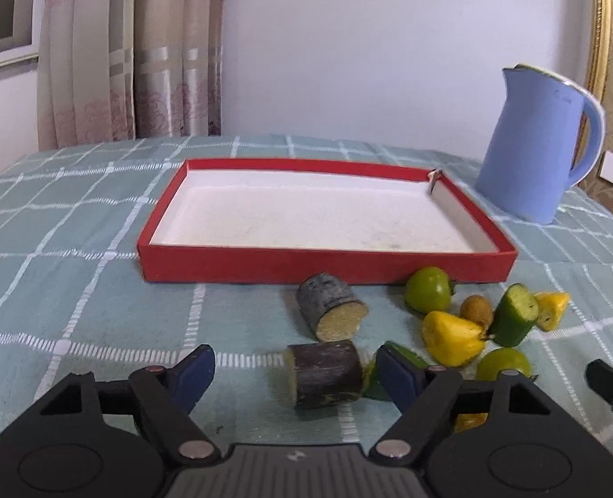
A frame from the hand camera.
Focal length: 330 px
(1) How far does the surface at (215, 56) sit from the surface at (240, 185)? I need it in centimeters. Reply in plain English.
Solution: The distance of the surface at (240, 185) from the surface at (215, 56) is about 98 centimeters.
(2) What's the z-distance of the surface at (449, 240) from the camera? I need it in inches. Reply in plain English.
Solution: The distance from the camera to the surface at (449, 240) is 13 inches.
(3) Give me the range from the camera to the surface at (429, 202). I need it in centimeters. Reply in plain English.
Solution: Seen from the camera, the surface at (429, 202) lies at a depth of 40 centimeters.
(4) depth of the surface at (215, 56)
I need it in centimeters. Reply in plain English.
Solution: The surface at (215, 56) appears at a camera distance of 107 centimeters.
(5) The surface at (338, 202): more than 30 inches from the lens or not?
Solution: no
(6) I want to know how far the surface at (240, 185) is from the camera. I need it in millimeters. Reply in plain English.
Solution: Along the camera's viewing axis, the surface at (240, 185) is 383 millimeters out.
